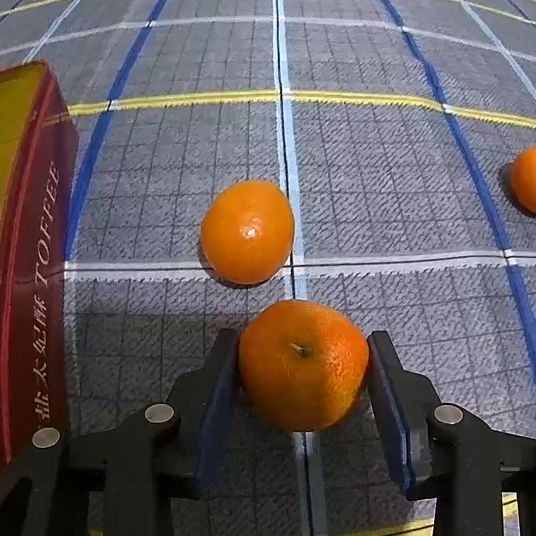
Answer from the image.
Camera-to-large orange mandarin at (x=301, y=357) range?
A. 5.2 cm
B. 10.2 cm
B.

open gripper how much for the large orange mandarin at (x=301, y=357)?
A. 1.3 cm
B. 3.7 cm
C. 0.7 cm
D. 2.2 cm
B.

